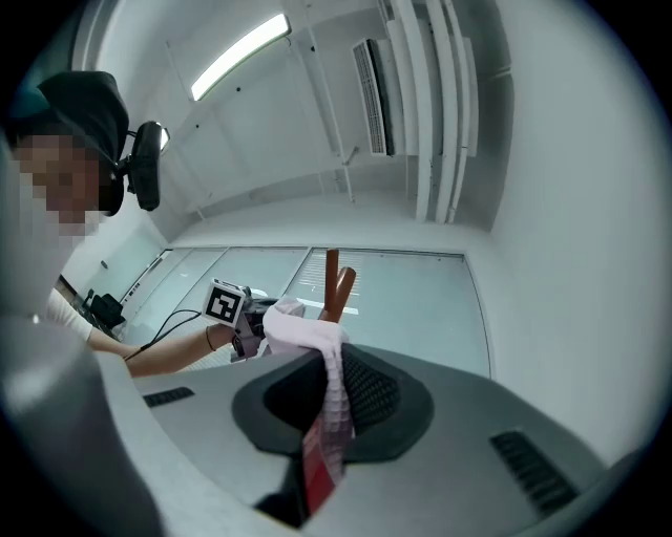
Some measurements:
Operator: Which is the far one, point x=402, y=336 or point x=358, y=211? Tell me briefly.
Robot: Point x=358, y=211 sits farther back.
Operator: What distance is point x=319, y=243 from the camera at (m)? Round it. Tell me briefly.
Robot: I'd say 1.2 m.
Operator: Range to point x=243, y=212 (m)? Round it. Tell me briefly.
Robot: Roughly 2.2 m from the viewpoint.
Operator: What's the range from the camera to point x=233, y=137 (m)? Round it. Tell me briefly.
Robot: About 1.6 m from the camera.
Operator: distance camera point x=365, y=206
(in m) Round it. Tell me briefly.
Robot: Roughly 1.5 m from the viewpoint.
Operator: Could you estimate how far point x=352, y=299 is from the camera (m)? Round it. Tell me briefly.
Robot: 0.8 m or so.
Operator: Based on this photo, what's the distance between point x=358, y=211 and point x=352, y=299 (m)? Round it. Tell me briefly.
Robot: That's roughly 0.9 m.
